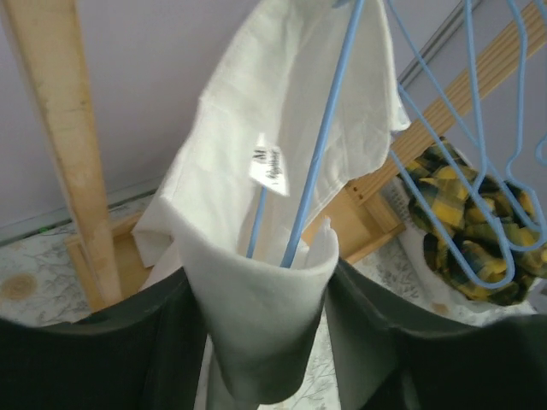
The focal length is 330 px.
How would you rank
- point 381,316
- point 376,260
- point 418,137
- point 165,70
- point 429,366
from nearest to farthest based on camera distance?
point 429,366 < point 381,316 < point 165,70 < point 418,137 < point 376,260

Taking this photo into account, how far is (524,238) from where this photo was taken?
57.1 centimetres

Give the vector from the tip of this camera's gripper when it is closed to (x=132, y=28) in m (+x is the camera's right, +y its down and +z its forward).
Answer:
(-0.141, -0.201, 0.182)

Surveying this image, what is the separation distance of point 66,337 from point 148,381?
25 mm

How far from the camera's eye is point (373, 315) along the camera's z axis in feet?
0.24

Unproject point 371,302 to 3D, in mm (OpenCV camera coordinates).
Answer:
(24, 24, 83)

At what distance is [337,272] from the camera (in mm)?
109

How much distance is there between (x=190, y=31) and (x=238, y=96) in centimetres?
29.6

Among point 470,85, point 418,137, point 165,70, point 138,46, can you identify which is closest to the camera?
point 138,46

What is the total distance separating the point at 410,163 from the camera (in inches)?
25.68

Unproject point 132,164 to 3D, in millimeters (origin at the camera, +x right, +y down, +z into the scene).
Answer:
(-226, -70, 518)

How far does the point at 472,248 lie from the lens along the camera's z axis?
56.8 centimetres

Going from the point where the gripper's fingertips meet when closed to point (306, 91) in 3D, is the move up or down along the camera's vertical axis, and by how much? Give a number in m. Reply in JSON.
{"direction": "up", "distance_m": 0.069}

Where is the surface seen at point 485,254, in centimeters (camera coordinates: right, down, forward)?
(35.6, 7.8, 56.0)

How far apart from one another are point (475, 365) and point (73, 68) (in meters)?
0.13

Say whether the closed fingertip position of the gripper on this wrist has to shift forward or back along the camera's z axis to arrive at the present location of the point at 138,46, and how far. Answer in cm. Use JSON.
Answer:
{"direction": "forward", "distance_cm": 20.3}

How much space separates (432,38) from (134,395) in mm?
939

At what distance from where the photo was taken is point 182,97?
46.1cm

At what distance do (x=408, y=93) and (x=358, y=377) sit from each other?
0.96m

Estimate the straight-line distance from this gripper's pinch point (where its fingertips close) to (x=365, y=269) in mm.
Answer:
561

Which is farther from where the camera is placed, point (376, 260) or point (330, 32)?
point (376, 260)

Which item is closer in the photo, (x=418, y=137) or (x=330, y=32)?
(x=330, y=32)

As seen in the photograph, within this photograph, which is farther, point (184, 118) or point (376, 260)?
point (376, 260)

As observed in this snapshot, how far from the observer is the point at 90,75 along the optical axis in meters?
0.35

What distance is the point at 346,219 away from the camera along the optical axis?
706 millimetres

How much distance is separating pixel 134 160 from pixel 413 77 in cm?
72.9

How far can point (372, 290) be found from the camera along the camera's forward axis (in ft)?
0.30
